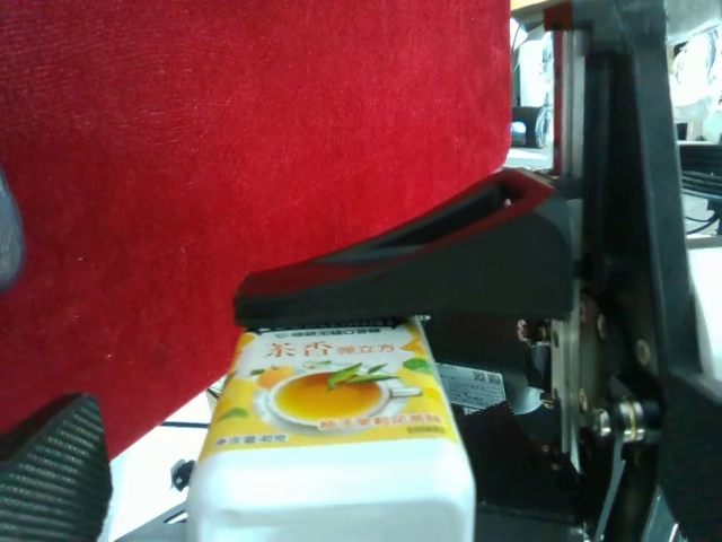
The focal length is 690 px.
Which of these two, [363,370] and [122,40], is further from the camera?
[122,40]

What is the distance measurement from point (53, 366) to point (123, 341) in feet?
0.132

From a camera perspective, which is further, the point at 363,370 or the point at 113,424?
the point at 113,424

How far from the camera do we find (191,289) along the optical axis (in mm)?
401

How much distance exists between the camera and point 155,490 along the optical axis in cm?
62.0

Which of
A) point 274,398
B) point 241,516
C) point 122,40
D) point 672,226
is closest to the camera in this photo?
point 241,516

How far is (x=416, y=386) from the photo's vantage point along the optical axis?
4.88 inches

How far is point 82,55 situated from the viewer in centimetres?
32.4

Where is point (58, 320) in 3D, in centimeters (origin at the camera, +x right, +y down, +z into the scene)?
(-14.6, 2.3, 33.0)

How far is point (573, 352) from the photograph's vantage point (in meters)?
0.175

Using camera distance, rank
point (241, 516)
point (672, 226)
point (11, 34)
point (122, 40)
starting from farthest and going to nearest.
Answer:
point (122, 40) → point (11, 34) → point (672, 226) → point (241, 516)

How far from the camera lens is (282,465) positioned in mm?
102

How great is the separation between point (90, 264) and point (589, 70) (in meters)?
0.266

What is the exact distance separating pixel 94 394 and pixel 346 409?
27.6cm

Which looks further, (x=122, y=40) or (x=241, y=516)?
(x=122, y=40)

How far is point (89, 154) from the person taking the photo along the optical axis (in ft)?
1.094

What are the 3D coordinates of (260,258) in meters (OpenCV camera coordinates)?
(-0.069, -0.009, 0.451)

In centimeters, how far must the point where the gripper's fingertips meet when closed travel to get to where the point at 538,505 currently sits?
5.2

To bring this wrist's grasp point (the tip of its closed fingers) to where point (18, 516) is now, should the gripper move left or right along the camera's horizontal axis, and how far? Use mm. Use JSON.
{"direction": "left", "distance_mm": 50}

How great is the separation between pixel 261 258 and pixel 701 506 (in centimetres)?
36.7

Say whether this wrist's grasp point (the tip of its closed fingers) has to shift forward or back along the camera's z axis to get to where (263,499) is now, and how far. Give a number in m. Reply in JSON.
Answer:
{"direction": "back", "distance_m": 0.021}

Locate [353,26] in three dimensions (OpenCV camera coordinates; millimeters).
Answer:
(-8, -182, 512)

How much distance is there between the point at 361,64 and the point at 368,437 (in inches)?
18.01

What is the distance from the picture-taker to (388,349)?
0.140 m

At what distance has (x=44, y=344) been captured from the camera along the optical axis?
326 mm

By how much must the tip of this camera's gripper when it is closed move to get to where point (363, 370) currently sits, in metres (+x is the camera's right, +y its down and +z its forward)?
(-0.004, -0.009, 0.010)

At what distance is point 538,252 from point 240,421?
7.3 centimetres
